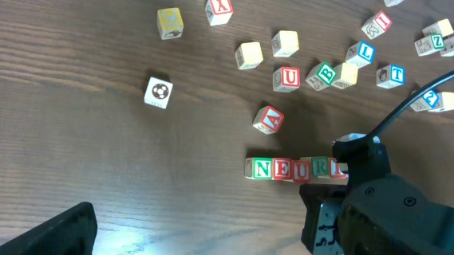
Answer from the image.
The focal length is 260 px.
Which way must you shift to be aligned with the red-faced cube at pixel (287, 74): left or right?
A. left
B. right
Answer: B. right
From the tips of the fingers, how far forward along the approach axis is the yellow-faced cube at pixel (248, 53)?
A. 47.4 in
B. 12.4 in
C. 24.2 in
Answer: B. 12.4 in
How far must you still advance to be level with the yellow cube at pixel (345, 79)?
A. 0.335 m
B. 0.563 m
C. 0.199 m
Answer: A. 0.335 m
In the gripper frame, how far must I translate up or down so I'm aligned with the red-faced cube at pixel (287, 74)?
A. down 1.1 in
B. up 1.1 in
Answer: A. down 1.1 in
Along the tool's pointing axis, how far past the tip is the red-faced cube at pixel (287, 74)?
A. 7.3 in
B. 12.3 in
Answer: B. 12.3 in
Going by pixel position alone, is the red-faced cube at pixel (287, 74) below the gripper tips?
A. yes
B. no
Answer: B. no
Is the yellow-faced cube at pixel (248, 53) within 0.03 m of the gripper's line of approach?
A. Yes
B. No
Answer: B. No
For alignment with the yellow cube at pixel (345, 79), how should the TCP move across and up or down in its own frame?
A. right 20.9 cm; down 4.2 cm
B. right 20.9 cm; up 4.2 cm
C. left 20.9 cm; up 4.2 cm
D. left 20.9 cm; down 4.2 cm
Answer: A. right 20.9 cm; down 4.2 cm
